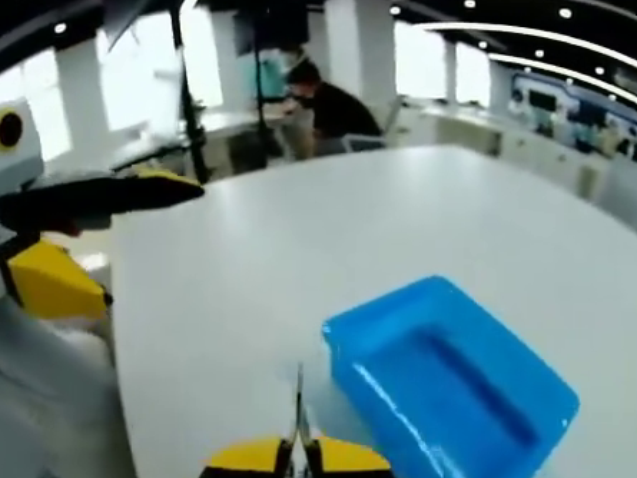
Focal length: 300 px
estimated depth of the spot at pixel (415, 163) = 796 millimetres
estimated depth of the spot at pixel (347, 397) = 203 millimetres
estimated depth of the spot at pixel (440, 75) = 4275 millimetres
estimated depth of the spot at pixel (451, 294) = 236 millimetres
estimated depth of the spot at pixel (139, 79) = 2816 millimetres
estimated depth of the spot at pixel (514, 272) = 347 millimetres
